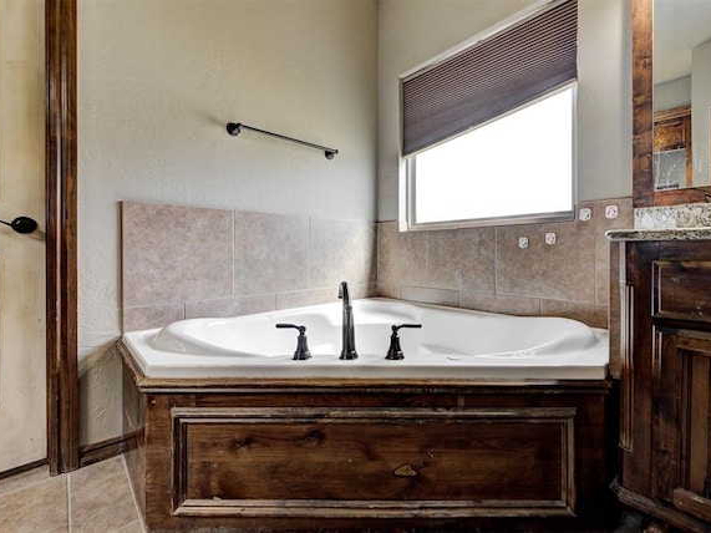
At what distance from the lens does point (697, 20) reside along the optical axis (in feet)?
4.34

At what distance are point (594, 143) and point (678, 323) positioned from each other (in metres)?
0.94

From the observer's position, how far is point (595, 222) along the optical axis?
1587 mm

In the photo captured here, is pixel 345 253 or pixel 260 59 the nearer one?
pixel 260 59

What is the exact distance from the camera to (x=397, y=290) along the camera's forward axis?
2492mm

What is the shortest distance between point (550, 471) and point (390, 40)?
254 cm

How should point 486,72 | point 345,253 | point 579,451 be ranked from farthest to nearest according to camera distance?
1. point 345,253
2. point 486,72
3. point 579,451

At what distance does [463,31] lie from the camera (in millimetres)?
2072

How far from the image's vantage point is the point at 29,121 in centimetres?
151

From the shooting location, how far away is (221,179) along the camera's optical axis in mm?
1937

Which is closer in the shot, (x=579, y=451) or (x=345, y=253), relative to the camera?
(x=579, y=451)

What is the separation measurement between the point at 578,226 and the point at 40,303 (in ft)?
7.26

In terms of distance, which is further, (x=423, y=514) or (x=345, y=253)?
(x=345, y=253)

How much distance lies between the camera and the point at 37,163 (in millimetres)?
1533

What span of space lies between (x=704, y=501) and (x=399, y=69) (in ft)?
8.16

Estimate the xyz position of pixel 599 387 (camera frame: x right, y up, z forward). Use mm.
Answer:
(684, -340, 1073)

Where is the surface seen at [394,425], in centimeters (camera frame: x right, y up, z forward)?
(11, -45, 110)

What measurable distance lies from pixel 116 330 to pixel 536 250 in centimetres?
188

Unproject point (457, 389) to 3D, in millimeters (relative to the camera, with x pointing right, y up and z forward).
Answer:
(288, -345, 1086)

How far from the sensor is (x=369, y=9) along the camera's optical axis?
2561 mm

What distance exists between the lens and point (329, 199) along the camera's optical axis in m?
2.39

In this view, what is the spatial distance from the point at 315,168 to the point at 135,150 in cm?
95

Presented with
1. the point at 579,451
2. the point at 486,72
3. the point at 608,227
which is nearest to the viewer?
the point at 579,451
